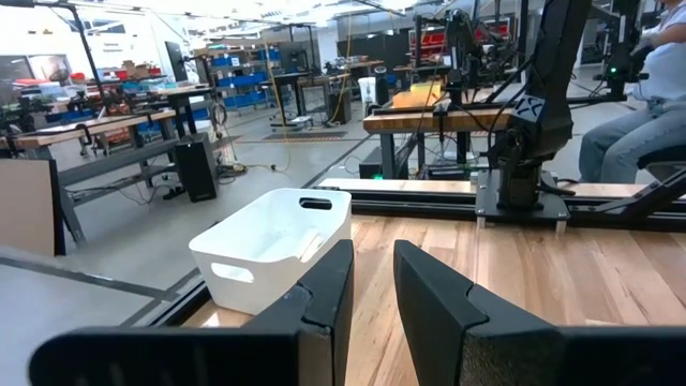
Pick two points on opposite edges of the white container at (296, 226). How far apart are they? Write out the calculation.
True span ≈ 21.7 cm
Opposite edges: (208, 286), (351, 198)
Apparent span = sqrt((351 - 208)^2 + (286 - 198)^2) = 168 px
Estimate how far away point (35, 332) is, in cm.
178.1
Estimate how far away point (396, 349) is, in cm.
32.7
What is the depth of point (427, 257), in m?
0.090
